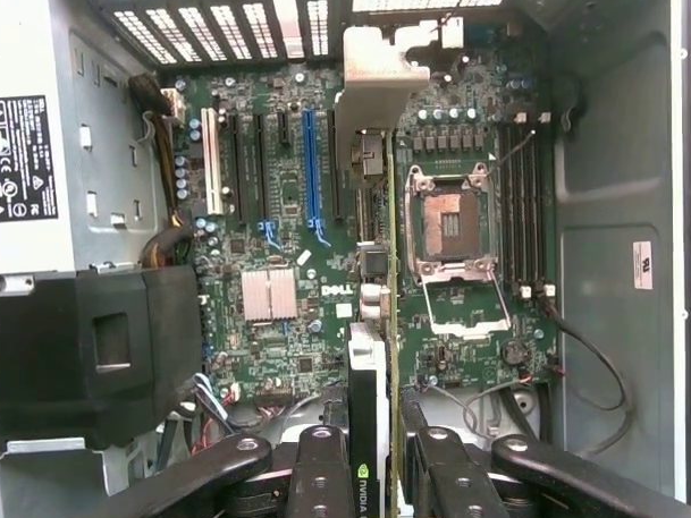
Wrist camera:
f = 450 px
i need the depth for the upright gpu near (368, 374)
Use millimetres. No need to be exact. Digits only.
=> 127
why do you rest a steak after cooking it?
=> so the juices stay in the meat
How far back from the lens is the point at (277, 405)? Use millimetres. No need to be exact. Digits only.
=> 385
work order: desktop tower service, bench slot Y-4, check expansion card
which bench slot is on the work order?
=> bench slot Y-4
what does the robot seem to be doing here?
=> it seems to be putting a graphics card into a desktop computer or taking one out.
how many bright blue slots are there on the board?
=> there's one bright blue slot.
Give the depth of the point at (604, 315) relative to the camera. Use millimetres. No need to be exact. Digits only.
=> 323
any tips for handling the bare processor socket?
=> don't touch the contacts inside
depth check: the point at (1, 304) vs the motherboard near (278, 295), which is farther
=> motherboard near (278, 295)
